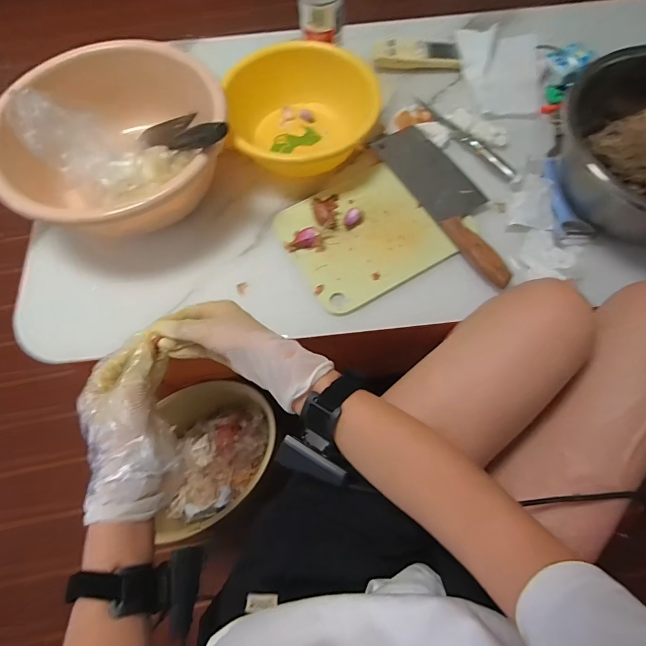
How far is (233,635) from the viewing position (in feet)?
1.01

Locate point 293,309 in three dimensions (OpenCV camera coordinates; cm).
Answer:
(-3.8, -1.7, 50.7)

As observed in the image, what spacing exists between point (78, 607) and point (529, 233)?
0.63 metres

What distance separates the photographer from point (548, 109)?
578 mm

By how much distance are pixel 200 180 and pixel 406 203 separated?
0.907ft

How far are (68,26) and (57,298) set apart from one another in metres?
1.85

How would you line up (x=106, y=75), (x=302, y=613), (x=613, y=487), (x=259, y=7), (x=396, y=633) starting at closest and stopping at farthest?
(x=396, y=633)
(x=302, y=613)
(x=613, y=487)
(x=106, y=75)
(x=259, y=7)

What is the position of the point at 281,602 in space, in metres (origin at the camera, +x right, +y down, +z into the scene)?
(-0.035, 0.239, 0.338)

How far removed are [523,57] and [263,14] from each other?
1.59 meters

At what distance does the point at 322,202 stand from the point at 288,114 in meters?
0.18

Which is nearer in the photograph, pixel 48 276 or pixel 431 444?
pixel 431 444

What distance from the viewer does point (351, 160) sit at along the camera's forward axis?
1.933ft

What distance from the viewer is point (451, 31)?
0.65 meters

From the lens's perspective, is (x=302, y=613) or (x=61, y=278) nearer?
(x=302, y=613)

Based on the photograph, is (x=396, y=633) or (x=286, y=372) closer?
(x=396, y=633)

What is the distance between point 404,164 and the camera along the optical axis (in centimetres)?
57.5

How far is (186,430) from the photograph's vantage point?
70.6 cm

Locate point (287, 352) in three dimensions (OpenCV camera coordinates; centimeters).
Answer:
(-3.4, 2.8, 37.8)

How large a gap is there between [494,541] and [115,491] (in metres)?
0.32

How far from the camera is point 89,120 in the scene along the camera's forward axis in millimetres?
496

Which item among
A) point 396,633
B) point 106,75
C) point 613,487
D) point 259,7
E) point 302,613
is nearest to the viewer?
point 396,633

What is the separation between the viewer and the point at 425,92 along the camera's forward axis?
63.3 cm

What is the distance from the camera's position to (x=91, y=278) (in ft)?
1.71
